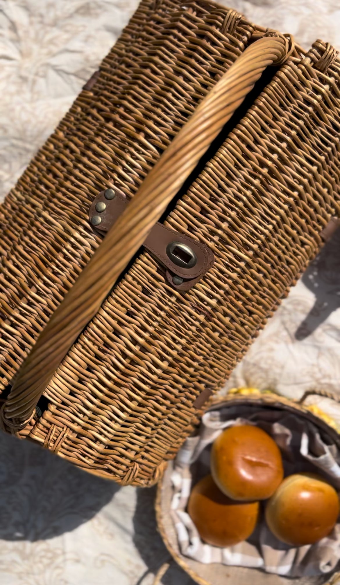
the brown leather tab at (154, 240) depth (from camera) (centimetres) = 50
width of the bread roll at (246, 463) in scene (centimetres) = 8
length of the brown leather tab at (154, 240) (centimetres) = 11
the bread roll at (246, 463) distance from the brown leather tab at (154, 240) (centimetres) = 30
